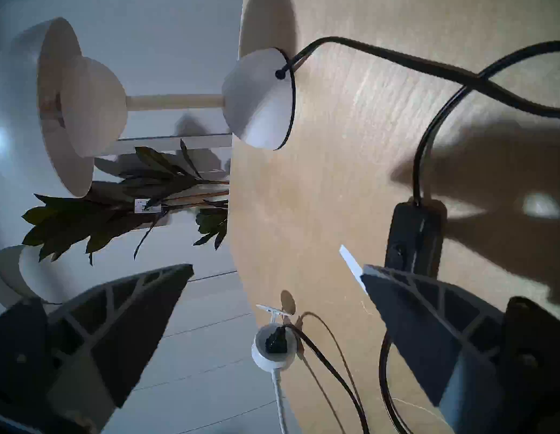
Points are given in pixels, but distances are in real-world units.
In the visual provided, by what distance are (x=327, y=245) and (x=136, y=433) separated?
2.245 metres

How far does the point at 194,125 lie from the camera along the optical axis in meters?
1.520

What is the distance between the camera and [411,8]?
4.85 inches

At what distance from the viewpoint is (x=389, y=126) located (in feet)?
0.522

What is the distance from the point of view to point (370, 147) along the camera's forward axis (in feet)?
0.582

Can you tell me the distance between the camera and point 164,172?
1332 mm

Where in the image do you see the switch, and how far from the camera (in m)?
(413, 235), 0.138 m

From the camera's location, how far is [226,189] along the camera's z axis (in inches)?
60.95

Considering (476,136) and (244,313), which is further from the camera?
(244,313)

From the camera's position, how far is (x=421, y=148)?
13.5 centimetres

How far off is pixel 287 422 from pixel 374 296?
7.579 ft

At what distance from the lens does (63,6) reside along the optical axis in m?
0.868

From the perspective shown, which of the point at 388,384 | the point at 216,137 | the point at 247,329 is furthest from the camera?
the point at 247,329

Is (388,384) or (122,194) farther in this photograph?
(122,194)

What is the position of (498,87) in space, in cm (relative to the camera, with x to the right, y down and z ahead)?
(9.8, -5.7, 9.7)

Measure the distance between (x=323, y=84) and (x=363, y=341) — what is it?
22.5cm

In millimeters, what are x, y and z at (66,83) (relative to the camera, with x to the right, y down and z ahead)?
(-181, -110, 184)

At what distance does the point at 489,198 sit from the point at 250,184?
0.353 meters
